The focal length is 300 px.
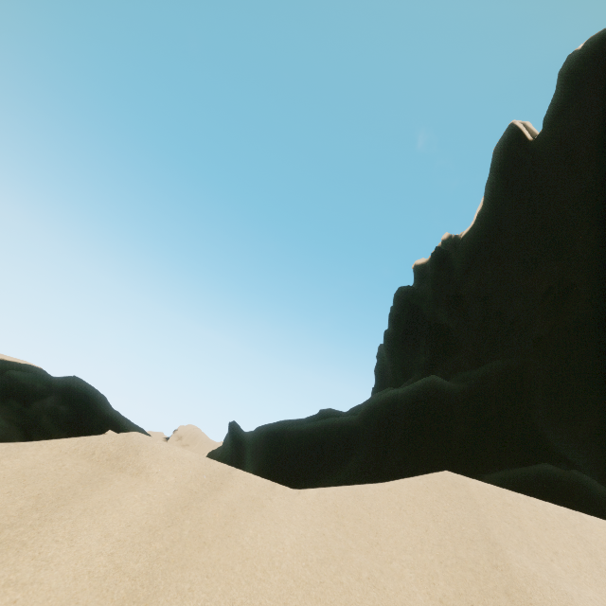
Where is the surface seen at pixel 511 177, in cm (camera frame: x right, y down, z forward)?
(1174, -705, 1703)

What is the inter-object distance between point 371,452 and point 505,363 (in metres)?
7.50

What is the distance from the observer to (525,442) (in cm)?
1234

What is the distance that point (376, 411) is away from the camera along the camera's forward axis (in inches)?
611

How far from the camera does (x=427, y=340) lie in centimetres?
2264

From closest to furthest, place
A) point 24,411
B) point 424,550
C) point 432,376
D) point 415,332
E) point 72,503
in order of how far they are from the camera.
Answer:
point 72,503
point 424,550
point 24,411
point 432,376
point 415,332

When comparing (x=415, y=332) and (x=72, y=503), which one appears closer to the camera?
(x=72, y=503)

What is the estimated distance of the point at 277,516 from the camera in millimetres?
1376

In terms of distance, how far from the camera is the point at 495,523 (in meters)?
1.66

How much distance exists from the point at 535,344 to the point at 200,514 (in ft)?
53.0

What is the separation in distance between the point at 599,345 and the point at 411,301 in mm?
15907

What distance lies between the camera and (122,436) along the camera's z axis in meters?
1.50

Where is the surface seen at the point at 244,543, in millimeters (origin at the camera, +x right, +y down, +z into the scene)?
(-223, 921, 1158)

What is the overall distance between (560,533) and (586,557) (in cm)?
13

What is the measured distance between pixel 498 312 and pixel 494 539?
62.4 ft

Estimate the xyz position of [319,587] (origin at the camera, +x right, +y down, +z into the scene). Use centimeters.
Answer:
(6, 103, 109)

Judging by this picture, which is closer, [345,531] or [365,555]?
[365,555]

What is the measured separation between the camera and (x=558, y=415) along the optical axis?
1171cm

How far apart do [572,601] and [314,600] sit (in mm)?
1129

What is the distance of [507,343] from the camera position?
52.9 feet

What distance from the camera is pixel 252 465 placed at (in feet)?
62.4

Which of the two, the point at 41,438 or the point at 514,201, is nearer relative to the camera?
the point at 41,438

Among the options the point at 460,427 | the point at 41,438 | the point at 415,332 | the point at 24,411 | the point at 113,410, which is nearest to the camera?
the point at 41,438
